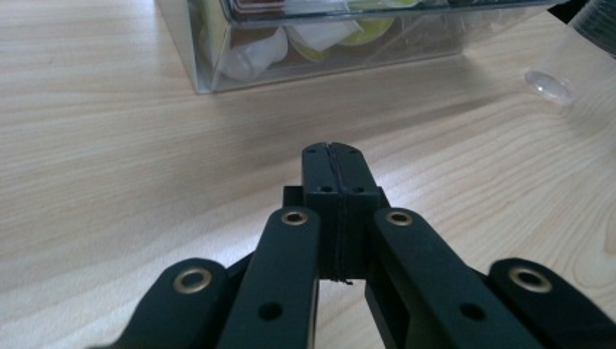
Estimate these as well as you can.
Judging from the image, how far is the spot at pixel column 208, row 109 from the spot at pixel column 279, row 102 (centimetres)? Somewhere around 4.7 cm.
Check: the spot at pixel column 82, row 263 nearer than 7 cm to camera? No
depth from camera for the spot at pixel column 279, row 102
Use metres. It's 0.214 m away.
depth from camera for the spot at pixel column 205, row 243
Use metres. It's roughly 0.150 m from the lens.
